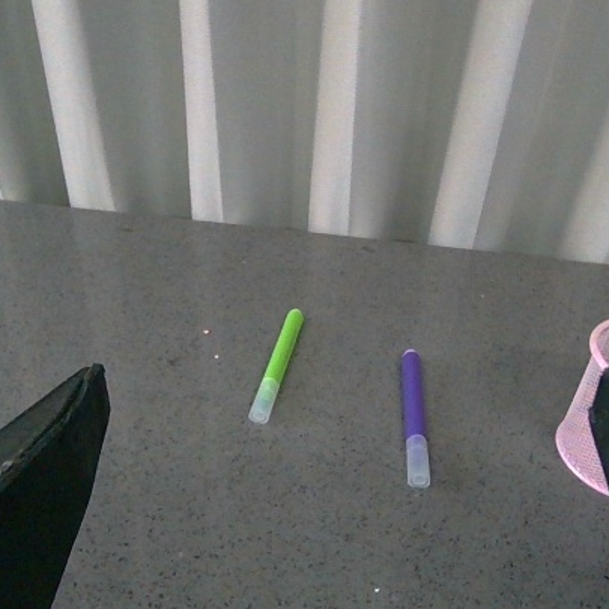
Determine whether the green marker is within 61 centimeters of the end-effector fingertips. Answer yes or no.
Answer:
Yes
